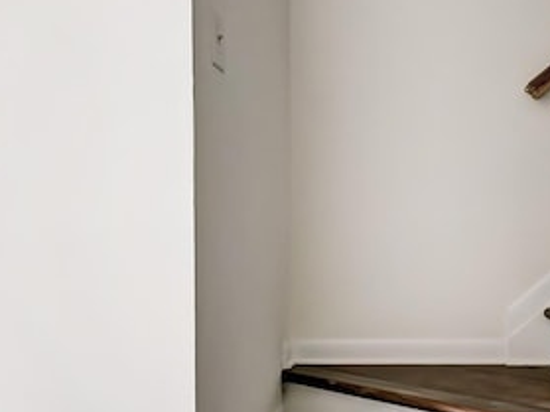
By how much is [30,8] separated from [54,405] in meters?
0.76

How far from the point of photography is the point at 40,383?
1299 mm

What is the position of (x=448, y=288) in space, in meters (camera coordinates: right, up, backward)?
(0.57, -0.27, -1.95)

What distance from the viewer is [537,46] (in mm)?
1931

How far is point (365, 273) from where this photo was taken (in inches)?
79.6

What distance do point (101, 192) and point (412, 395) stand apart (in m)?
0.88

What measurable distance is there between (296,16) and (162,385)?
134 centimetres

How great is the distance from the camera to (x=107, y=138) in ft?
4.24

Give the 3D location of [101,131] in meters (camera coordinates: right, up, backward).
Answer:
(-0.31, 0.14, -1.30)

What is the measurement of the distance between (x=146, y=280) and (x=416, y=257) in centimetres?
101

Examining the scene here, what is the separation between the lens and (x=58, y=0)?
1.33 metres

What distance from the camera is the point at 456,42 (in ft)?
6.54

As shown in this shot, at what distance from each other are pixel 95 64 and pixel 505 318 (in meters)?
1.39

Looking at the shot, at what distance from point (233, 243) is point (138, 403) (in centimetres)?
42

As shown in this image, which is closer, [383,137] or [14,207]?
[14,207]

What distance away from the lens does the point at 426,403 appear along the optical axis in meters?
1.49

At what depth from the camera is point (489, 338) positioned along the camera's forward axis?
1.90 meters

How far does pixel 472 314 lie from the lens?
6.32ft

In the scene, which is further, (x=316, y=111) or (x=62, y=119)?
(x=316, y=111)

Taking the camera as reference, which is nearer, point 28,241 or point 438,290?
point 28,241

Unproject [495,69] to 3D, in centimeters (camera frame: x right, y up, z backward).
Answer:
(73, 45, -196)
